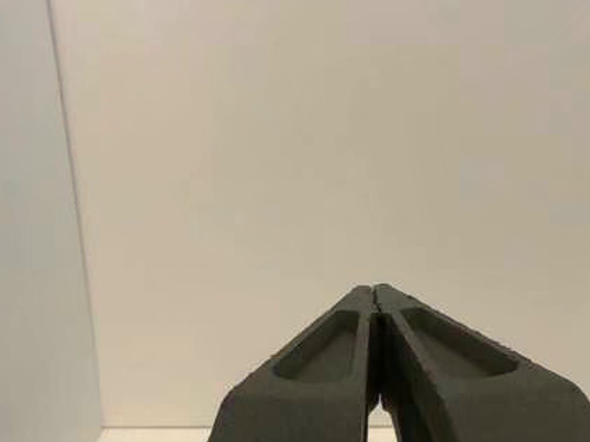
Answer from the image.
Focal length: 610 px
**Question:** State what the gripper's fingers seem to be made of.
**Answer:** They seem to be made of plastic or a rubbery material.

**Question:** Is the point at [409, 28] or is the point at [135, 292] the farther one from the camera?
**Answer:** point at [135, 292]

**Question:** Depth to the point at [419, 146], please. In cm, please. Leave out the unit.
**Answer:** 57.2

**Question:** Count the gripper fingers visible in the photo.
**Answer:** There are two gripper fingers.

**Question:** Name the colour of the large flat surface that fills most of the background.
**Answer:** It is a cream or beige colour.

